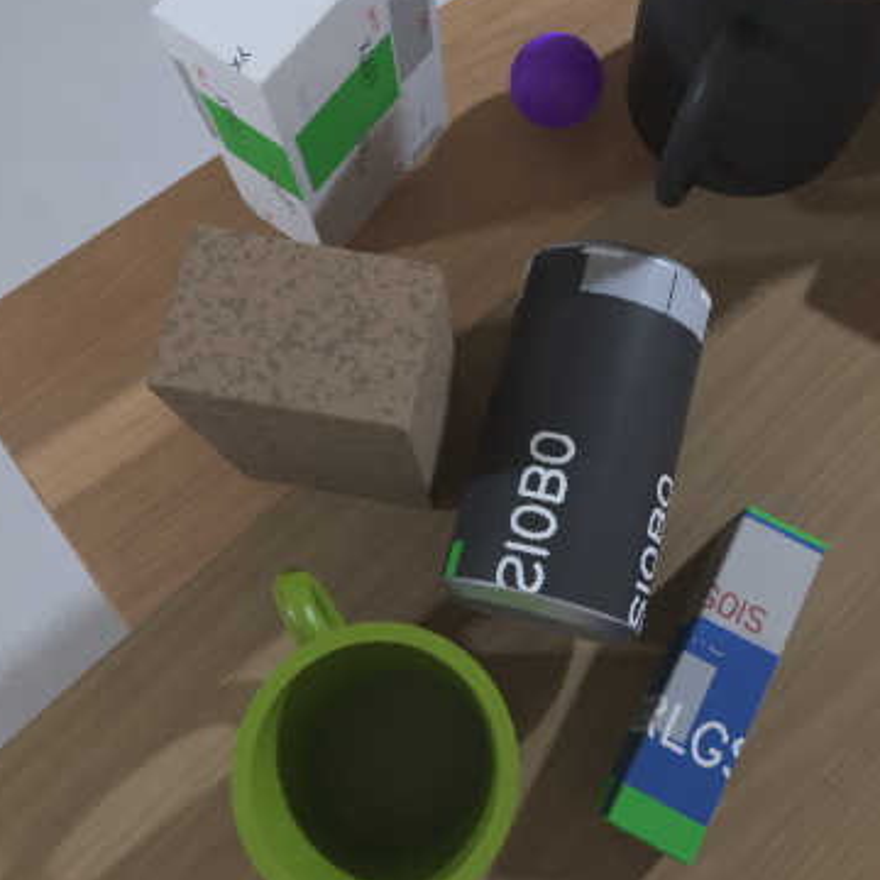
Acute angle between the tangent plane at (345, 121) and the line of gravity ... 0°
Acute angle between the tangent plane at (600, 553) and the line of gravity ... 66°
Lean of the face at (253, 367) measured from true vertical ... 90°
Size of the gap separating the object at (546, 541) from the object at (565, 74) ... 65 millimetres
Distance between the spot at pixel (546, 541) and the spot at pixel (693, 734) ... 74 millimetres
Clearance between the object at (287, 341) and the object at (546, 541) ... 11 millimetres
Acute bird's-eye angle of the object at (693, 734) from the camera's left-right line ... 61°
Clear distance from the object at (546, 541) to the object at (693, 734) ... 13 millimetres
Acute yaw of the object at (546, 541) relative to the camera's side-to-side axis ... 74°
